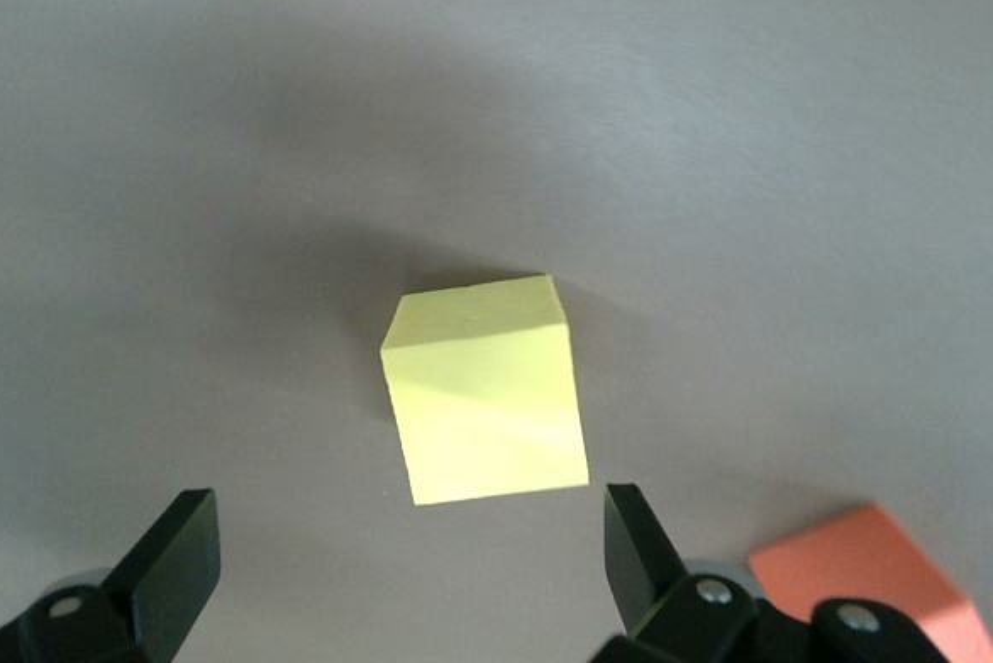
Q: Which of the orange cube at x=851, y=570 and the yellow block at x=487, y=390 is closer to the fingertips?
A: yellow block
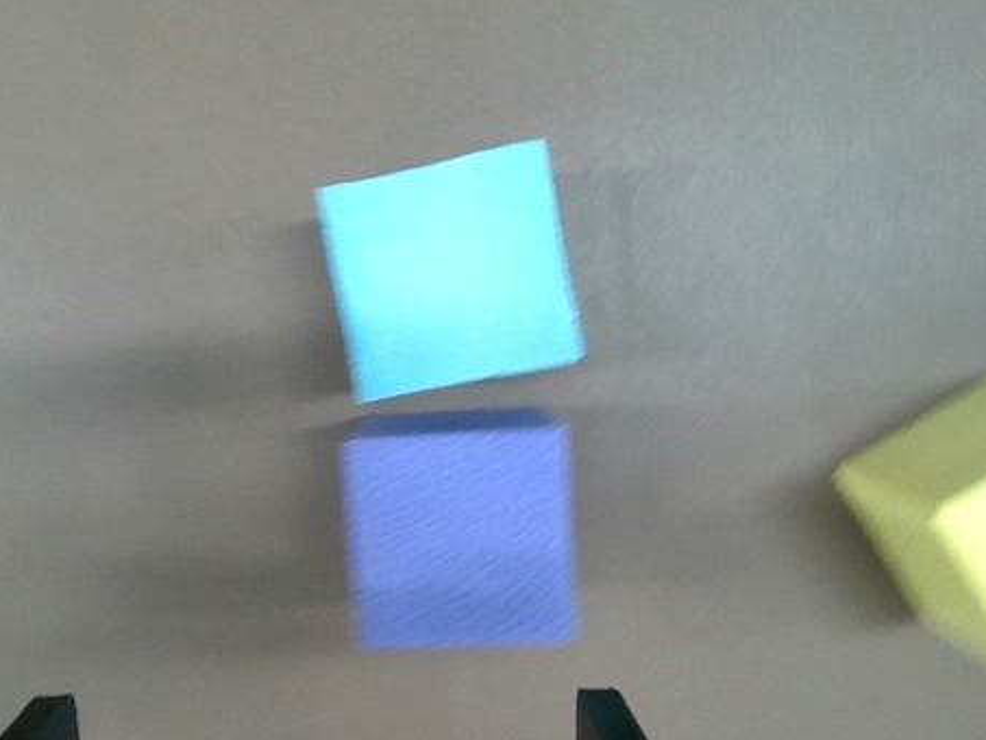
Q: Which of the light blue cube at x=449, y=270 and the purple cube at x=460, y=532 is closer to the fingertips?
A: purple cube
